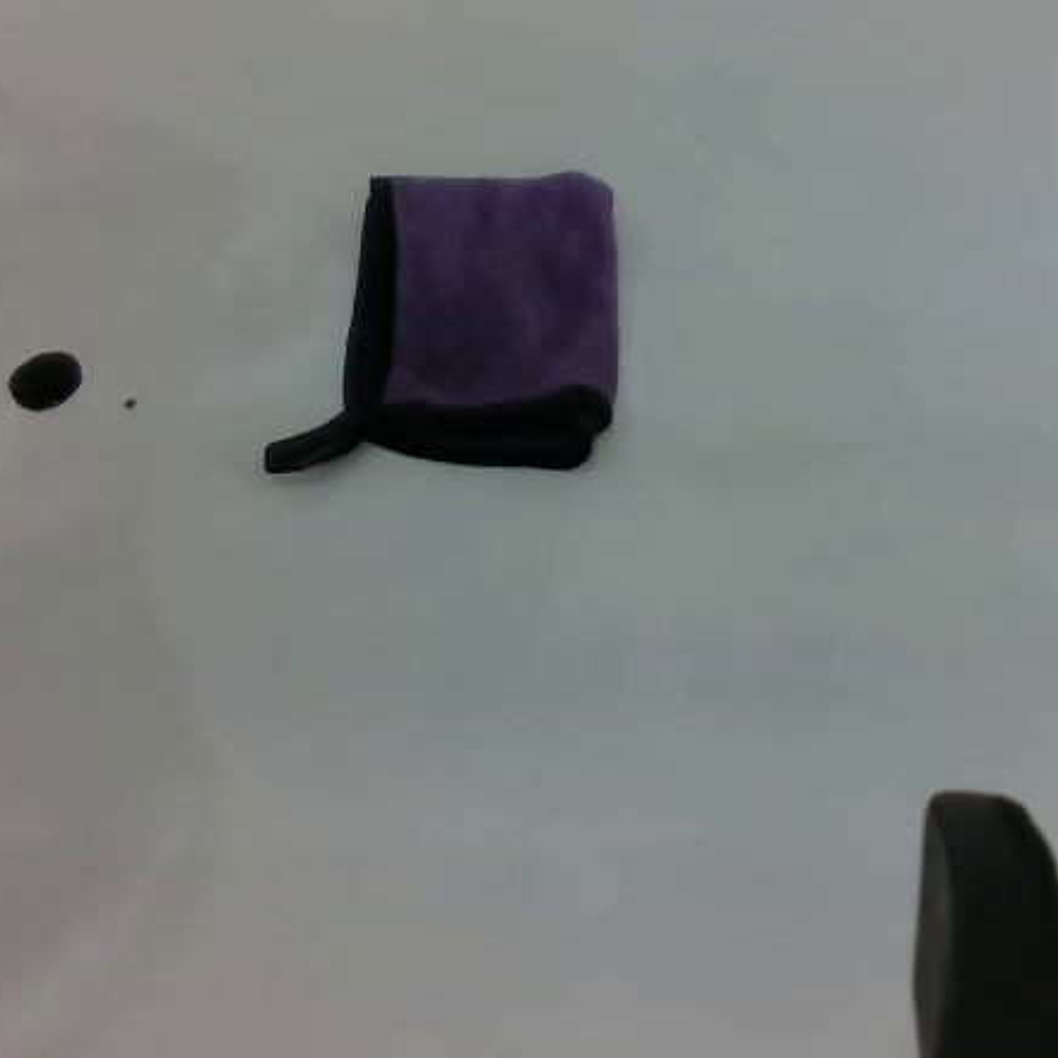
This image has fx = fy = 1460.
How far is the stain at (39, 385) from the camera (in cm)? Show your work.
Actual size: about 2.8 cm
Edges: (14, 402), (76, 361)
Apparent size = sqrt((76 - 14)^2 + (402 - 361)^2) = 74 px
Distance from the camera = focal length * actual size / apparent size = 1460 * 2.8 / 74 = 55.2 cm
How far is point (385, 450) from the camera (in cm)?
55.5
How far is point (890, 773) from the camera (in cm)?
48.9
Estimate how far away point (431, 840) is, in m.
0.478
